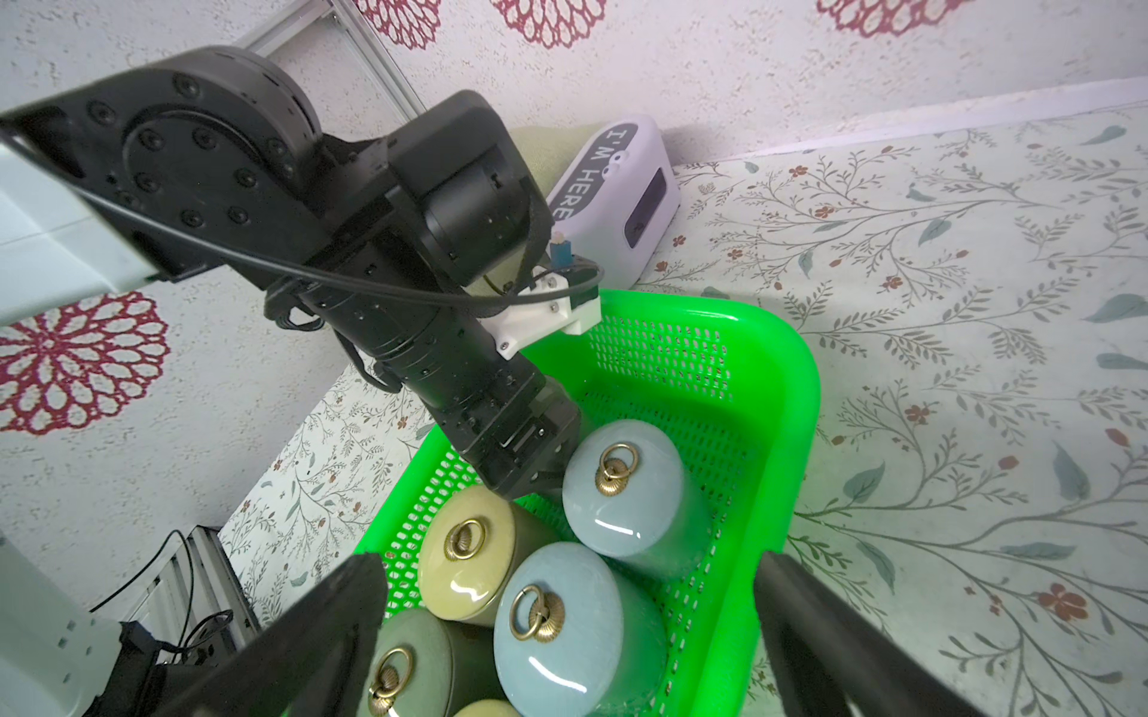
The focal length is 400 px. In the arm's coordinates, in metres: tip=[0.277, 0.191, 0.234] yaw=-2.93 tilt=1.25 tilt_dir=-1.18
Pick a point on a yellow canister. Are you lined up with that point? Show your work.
Yellow canister: pixel (480, 539)
Spot straight below the gripper: (705, 659)
Gap right in the image: about -0.129 m
Gap up in the image: about 0.063 m
Image right, in the arm's axes = (cos(yaw), sin(yaw)) = (cos(-2.93), sin(-2.93)) = (-0.978, -0.210)
Image up, in the arm's axes = (-sin(yaw), cos(yaw)) = (0.210, -0.978)
Move = gap right * image right + gap up * image up = -0.129 * (-0.978, -0.210) + 0.063 * (0.210, -0.978) = (0.139, -0.035) m
Target = tip + move = (0.277, 0.191) + (0.139, -0.035) = (0.416, 0.156) m
Distance to move = sqrt(0.139^2 + (-0.035)^2) = 0.143 m
Lined up (within 0.02 m)? 0.143 >= 0.02, so no
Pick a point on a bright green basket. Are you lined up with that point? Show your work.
Bright green basket: pixel (703, 367)
Spot straight below the gripper: (705, 659)
Gap right in the image: about 0.028 m
Gap up in the image: about 0.181 m
Image right, in the arm's axes = (cos(yaw), sin(yaw)) = (cos(-2.93), sin(-2.93)) = (-0.978, -0.210)
Image up, in the arm's axes = (-sin(yaw), cos(yaw)) = (0.210, -0.978)
Move = gap right * image right + gap up * image up = 0.028 * (-0.978, -0.210) + 0.181 * (0.210, -0.978) = (0.011, -0.183) m
Target = tip + move = (0.277, 0.191) + (0.011, -0.183) = (0.288, 0.008) m
Distance to move = sqrt(0.011^2 + (-0.183)^2) = 0.183 m
Lined up (within 0.02 m)? 0.183 >= 0.02, so no
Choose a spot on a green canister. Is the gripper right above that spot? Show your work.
Green canister: pixel (432, 673)
Spot straight below the gripper: (705, 659)
Gap right in the image: about -0.157 m
Gap up in the image: about 0.000 m
Image right, in the arm's axes = (cos(yaw), sin(yaw)) = (cos(-2.93), sin(-2.93)) = (-0.978, -0.210)
Image up, in the arm's axes = (-sin(yaw), cos(yaw)) = (0.210, -0.978)
Move = gap right * image right + gap up * image up = -0.157 * (-0.978, -0.210) + 0.000 * (0.210, -0.978) = (0.154, 0.033) m
Target = tip + move = (0.277, 0.191) + (0.154, 0.033) = (0.431, 0.224) m
Distance to move = sqrt(0.154^2 + 0.033^2) = 0.157 m
Lined up (within 0.02 m)? 0.157 >= 0.02, so no
